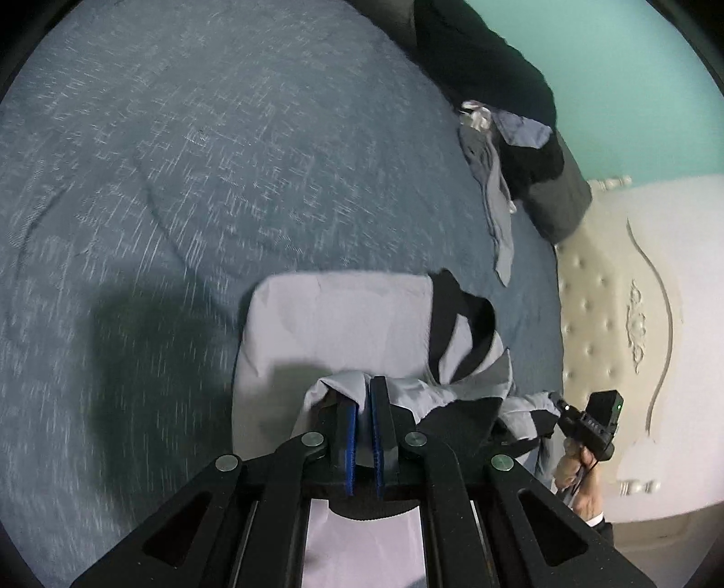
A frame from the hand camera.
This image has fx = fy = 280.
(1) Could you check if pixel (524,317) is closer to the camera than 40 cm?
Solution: No
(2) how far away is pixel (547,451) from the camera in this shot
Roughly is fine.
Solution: 64 cm
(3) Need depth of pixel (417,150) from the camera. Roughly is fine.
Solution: 35 cm
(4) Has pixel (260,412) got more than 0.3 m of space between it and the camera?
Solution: No
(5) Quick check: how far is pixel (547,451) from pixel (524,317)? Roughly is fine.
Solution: 47 cm
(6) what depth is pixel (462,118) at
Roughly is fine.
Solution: 54 cm
